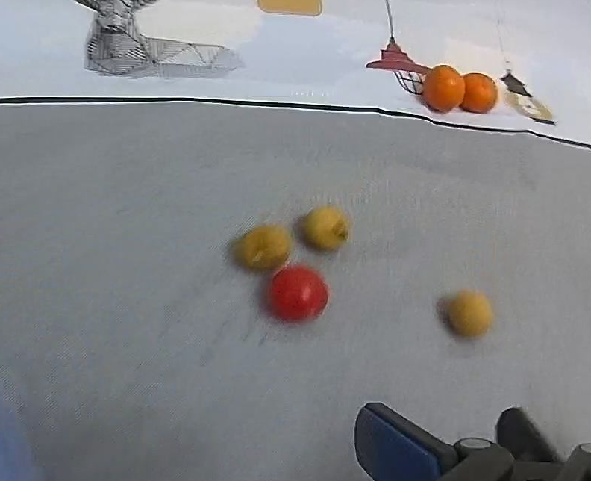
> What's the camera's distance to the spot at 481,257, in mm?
Somewhere near 361 millimetres.
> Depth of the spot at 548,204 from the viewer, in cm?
I'd estimate 41.6 centimetres.
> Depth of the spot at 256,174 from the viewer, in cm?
35.7 centimetres or so.
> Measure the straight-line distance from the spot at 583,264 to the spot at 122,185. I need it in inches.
About 13.3 inches, straight-line.
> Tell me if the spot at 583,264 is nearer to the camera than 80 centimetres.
Yes.
